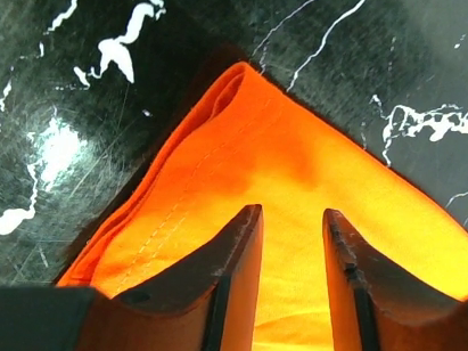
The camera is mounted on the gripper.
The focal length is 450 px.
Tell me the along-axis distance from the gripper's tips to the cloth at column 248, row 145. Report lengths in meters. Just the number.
0.019
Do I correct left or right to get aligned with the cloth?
left
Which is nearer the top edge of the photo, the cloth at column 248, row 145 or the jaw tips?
the cloth at column 248, row 145
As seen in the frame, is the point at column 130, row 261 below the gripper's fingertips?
yes
